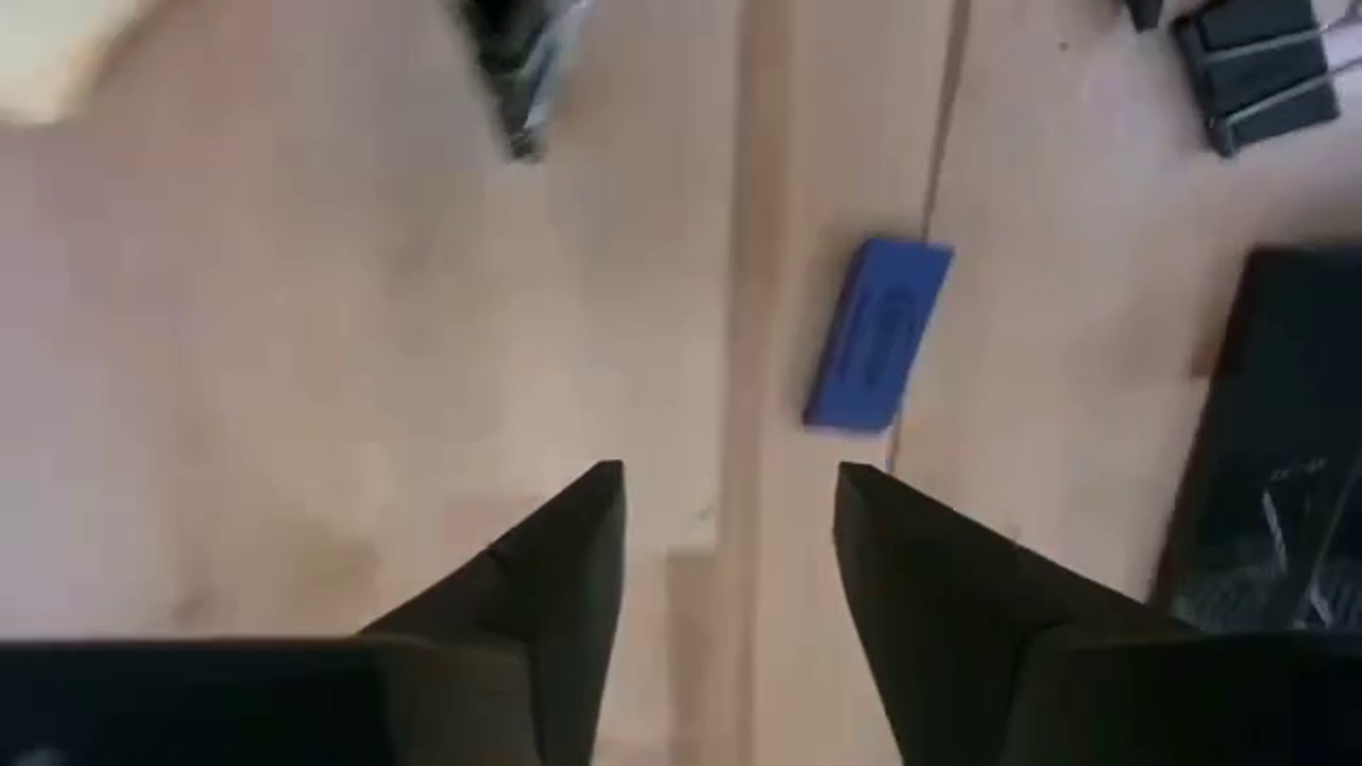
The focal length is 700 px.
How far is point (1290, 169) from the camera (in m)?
0.16
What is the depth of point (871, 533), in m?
0.09
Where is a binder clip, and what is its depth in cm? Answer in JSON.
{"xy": [511, 69], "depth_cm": 10.4}
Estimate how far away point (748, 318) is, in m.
0.16
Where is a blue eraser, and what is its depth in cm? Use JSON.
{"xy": [873, 332], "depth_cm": 15.8}
